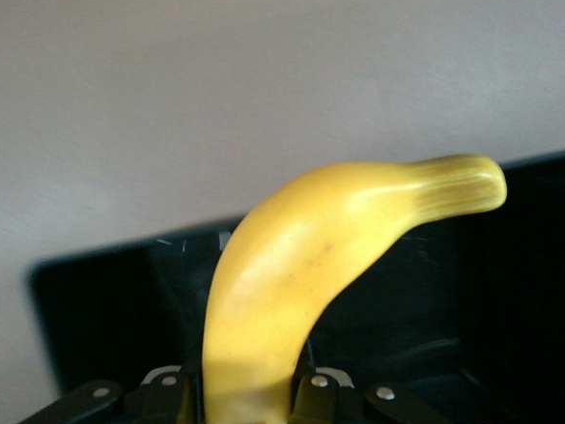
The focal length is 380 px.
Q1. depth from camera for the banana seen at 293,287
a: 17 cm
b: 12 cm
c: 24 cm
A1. b

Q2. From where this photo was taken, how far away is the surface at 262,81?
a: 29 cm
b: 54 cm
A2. a

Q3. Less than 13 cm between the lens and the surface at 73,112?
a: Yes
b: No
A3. b

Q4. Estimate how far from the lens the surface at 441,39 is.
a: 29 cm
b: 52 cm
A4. a

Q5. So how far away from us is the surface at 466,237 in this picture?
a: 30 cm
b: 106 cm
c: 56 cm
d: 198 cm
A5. a

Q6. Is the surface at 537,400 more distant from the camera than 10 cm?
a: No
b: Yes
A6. b

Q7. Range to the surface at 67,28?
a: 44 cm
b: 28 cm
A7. b

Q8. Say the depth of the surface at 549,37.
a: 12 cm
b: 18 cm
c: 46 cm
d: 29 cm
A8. d

